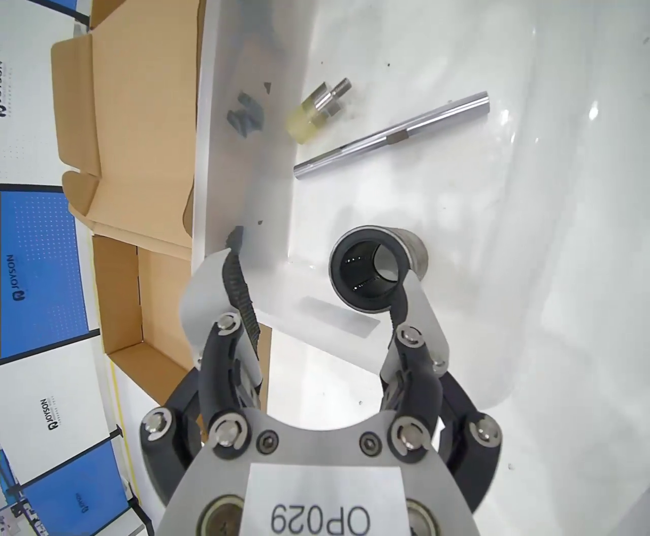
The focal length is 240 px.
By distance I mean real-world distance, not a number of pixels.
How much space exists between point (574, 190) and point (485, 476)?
173 mm

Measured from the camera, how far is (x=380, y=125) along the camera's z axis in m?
0.19

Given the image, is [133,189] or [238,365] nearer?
[238,365]

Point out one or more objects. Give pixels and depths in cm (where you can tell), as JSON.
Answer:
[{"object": "steel rod", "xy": [391, 137], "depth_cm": 17.9}, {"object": "clear tray", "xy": [508, 254]}, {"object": "dark cylindrical bearing", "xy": [376, 269], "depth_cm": 19.8}, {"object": "small yellowish threaded stud", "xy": [315, 114], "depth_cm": 19.7}]

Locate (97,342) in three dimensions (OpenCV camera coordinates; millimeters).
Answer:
(-2107, 695, 2268)

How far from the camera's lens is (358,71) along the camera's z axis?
0.19 meters

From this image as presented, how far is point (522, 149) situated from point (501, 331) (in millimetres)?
123

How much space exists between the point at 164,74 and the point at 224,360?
0.30 meters

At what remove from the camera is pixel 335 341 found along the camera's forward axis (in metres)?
0.15

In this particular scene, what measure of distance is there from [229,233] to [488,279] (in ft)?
0.65

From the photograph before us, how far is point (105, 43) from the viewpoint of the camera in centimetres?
27.7

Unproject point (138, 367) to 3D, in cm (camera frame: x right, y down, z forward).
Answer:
(-28.5, 15.6, 38.5)

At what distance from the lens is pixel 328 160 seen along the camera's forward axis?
0.20m

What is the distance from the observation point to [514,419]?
0.560 feet

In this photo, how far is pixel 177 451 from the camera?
0.216 feet

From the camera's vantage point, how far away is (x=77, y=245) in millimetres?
2020

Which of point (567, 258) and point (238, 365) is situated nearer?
point (238, 365)

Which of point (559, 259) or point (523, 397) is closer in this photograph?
point (559, 259)
